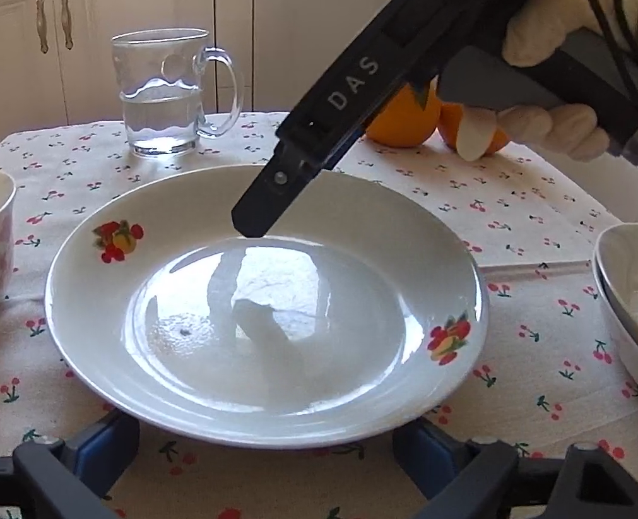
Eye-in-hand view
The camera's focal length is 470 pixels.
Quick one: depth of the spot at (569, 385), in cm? 18.8 cm.
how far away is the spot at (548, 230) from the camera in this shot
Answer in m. 0.315 m.
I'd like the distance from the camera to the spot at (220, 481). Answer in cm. 13.7 cm.
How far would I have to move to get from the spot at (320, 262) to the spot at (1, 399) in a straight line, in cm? 15.9 cm.
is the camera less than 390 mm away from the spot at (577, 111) Yes.
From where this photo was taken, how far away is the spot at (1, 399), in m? 0.150 m.
